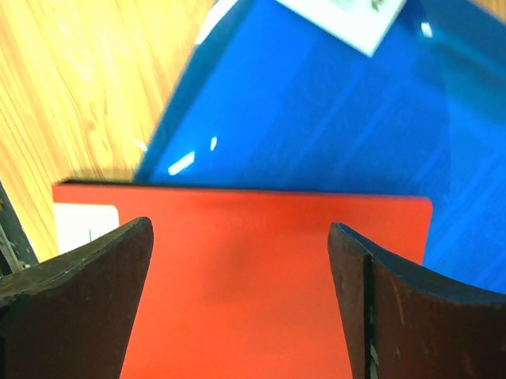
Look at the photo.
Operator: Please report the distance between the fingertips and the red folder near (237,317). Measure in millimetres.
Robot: 107 mm
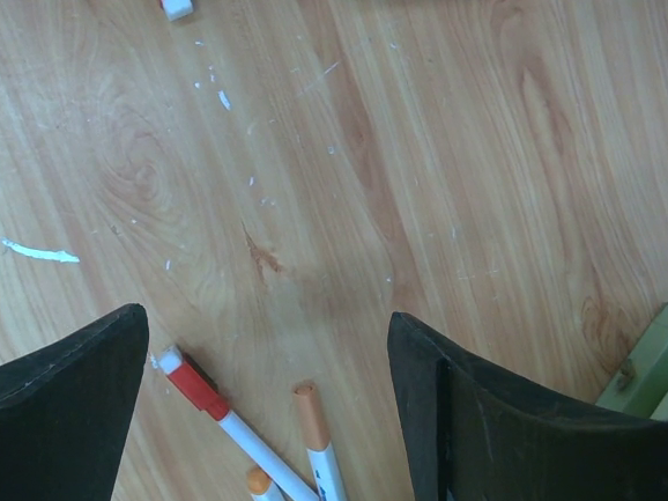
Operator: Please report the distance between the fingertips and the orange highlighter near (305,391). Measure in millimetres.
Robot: 103 mm
